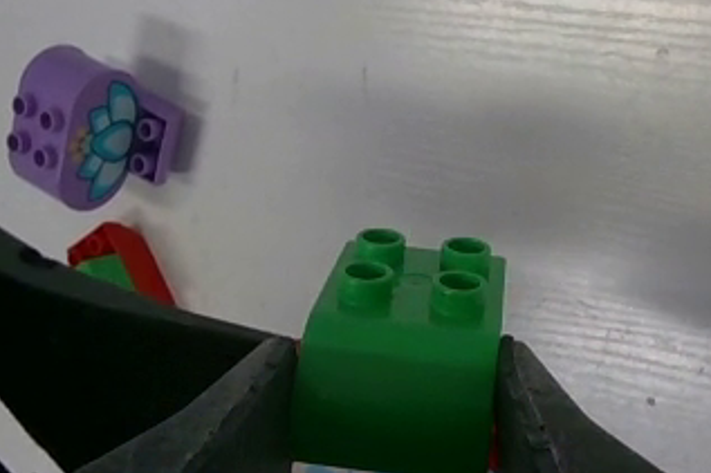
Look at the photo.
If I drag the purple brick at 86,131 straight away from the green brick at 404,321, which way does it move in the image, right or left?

left

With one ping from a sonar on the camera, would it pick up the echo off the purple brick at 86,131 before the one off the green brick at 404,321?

no

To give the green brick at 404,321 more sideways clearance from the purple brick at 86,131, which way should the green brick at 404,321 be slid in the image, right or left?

right

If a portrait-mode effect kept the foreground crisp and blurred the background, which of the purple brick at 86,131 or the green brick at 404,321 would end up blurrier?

the purple brick

